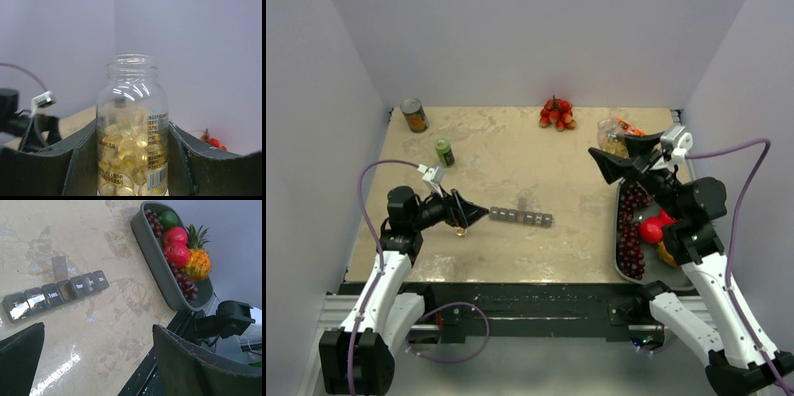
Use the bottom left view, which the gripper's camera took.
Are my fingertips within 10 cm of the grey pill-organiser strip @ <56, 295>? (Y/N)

N

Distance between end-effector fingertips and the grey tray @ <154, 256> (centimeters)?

It measures 42.1 cm.

